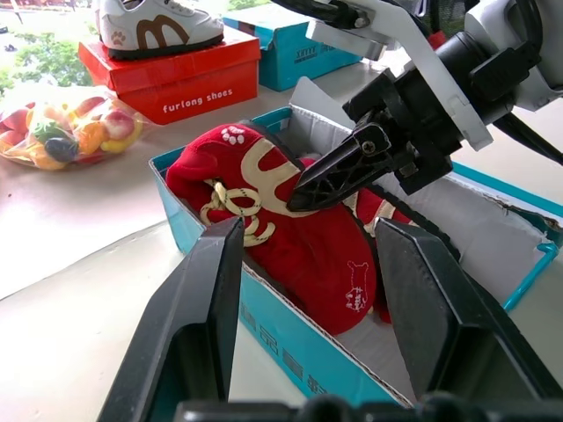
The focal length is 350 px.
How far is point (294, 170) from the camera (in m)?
0.210
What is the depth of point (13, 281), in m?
0.250
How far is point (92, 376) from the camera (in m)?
0.202
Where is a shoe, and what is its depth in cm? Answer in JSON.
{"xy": [145, 28], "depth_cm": 36.8}
